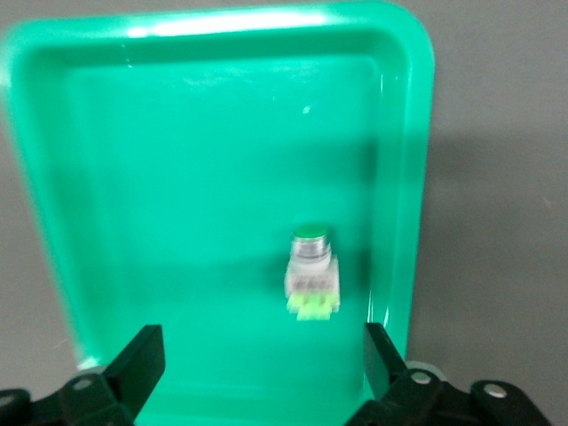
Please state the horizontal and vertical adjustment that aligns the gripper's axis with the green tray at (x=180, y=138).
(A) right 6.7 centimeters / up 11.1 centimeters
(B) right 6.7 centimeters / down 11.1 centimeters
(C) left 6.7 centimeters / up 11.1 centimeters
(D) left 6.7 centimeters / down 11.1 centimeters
C

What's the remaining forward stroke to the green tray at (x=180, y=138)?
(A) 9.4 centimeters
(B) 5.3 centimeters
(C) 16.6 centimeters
A

